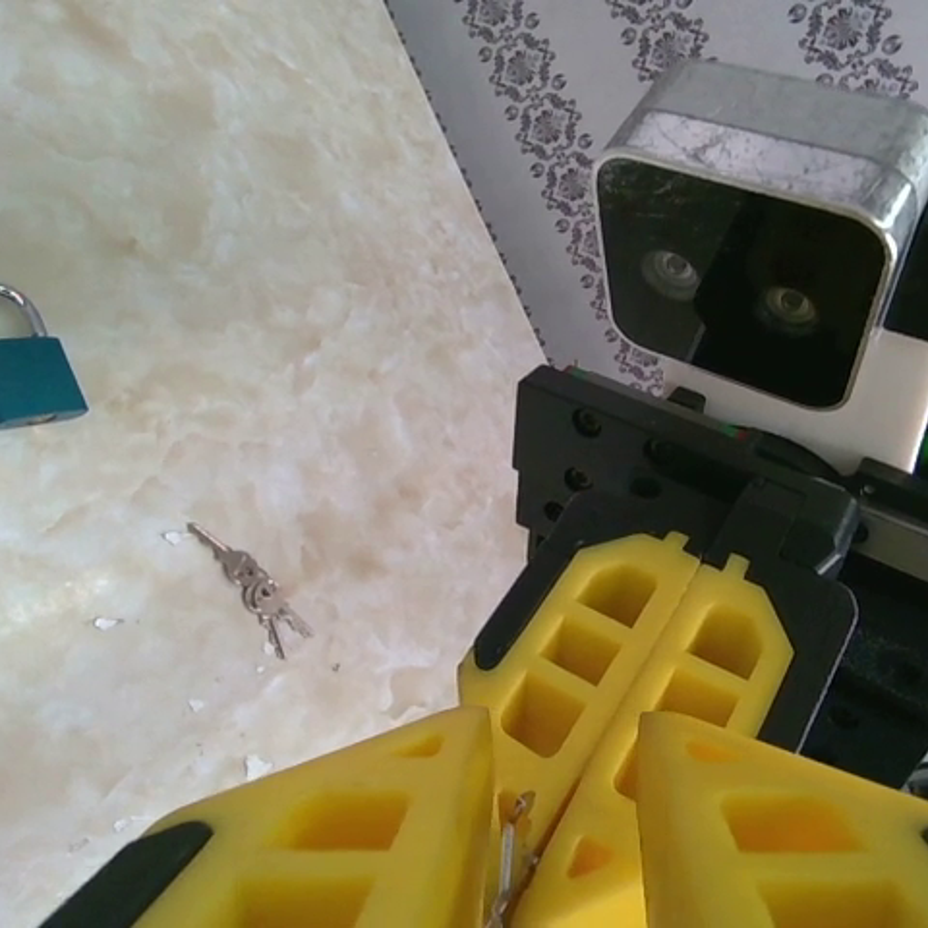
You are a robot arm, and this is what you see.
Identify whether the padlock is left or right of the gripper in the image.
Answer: left
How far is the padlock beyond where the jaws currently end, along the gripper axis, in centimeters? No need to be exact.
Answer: around 22 cm
